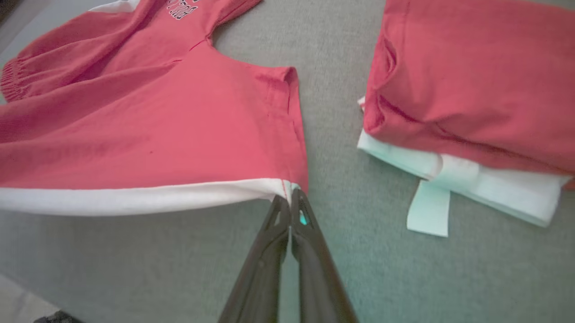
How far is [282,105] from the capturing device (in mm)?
186

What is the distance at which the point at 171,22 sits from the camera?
23.9 centimetres

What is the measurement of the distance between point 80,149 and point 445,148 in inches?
11.36

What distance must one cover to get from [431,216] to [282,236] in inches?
4.78

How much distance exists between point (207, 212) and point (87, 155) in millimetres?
118

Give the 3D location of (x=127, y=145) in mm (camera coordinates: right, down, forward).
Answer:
(-138, -29, 188)

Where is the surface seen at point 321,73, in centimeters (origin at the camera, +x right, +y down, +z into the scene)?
(3.1, -9.7, 20.1)

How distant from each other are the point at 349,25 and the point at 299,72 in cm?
7.3

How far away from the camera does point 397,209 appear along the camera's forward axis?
0.512ft

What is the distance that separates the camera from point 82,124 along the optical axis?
0.657 feet

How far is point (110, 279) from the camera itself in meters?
0.20

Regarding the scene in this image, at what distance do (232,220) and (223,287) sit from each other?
0.05 meters

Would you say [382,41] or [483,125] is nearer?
[483,125]

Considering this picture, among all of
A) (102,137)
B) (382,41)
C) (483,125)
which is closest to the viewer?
(483,125)

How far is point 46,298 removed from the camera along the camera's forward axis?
0.22 m

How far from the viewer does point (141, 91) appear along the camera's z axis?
0.689 feet

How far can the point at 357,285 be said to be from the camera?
151 mm

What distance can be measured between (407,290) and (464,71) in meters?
0.15

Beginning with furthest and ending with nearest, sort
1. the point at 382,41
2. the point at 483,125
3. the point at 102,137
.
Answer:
the point at 102,137, the point at 382,41, the point at 483,125

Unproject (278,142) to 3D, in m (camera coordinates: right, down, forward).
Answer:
(-0.007, -0.028, 0.166)

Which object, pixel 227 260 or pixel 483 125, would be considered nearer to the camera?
pixel 483 125

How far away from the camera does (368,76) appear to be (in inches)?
7.52

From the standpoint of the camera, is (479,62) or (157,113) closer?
(479,62)
